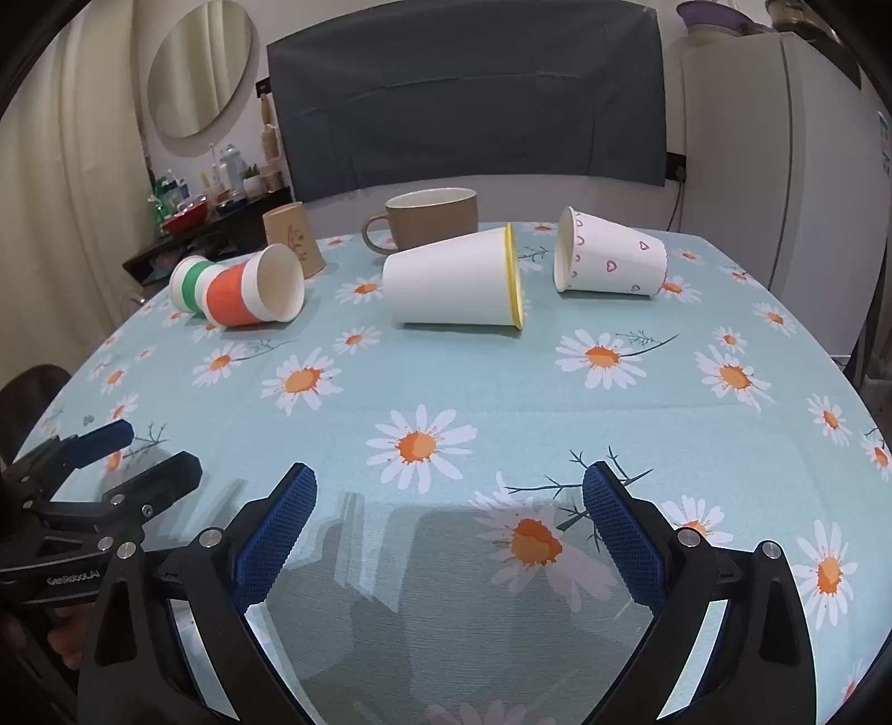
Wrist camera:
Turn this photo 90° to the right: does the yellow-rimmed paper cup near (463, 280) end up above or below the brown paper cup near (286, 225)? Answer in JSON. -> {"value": "below"}
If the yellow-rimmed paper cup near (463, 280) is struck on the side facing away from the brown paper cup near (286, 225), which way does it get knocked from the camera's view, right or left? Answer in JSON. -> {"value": "left"}
